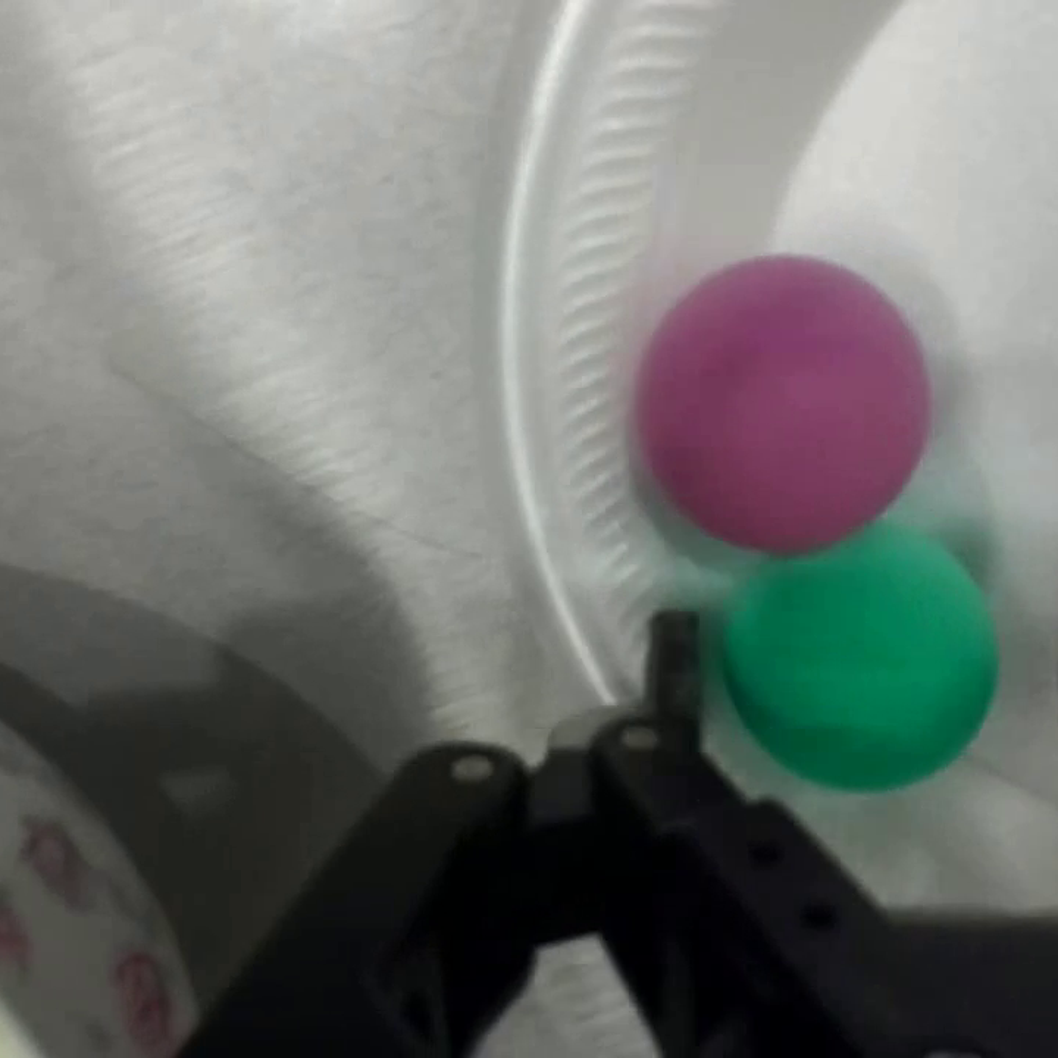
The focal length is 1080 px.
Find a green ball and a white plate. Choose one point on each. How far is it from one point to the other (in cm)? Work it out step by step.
Green ball: pixel (860, 691), depth: about 15.1 cm
White plate: pixel (579, 366), depth: about 16.4 cm
Difference across the image: about 6.2 cm
Depth difference = 16.4 - 15.1 = 1.3 cm
Straight-line distance = sqrt(difference across the image^2 + depth difference^2) = sqrt(6.2^2 + 1.3^2) = 6.3 cm
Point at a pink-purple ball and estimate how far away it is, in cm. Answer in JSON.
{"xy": [782, 403], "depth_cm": 13.8}
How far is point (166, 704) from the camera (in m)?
0.193
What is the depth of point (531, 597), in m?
0.176
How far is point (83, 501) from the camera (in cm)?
18.3
